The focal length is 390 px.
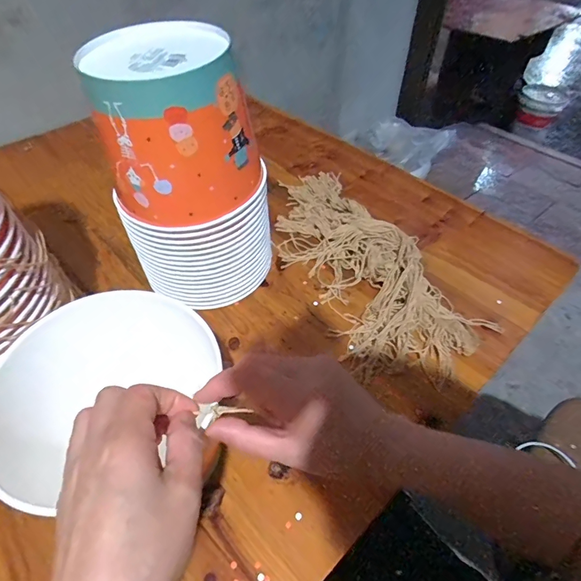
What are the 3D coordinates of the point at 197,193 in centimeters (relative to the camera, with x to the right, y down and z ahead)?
(-8.6, -9.0, 36.4)

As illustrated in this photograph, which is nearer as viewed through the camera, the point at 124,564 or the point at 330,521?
the point at 124,564

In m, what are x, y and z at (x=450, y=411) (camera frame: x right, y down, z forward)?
(0.164, 0.124, 0.399)

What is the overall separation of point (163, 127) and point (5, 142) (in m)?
0.620

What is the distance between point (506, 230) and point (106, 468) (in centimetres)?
56.2

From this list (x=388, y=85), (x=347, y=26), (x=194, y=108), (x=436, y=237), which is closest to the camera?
(x=194, y=108)

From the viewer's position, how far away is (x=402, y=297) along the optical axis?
0.465 meters

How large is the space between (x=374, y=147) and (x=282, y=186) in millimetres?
766

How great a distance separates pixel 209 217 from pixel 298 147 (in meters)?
0.395

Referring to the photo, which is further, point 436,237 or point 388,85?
point 388,85

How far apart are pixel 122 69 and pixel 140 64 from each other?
0.057 ft

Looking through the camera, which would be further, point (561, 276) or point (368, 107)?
point (368, 107)

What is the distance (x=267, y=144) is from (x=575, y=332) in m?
1.049

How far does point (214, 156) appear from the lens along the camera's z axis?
0.351 m

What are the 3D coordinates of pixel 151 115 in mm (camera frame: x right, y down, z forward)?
(-113, -143, 318)

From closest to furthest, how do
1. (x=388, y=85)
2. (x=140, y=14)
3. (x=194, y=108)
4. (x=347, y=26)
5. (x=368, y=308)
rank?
(x=194, y=108) → (x=368, y=308) → (x=140, y=14) → (x=347, y=26) → (x=388, y=85)

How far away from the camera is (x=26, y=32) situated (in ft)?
2.202

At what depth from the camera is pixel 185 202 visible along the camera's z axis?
36.6cm

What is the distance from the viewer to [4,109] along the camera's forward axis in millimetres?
716

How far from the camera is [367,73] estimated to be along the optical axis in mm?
1288

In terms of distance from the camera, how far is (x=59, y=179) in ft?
2.136

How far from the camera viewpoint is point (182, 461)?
21.2 cm

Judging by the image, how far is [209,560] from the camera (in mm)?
322
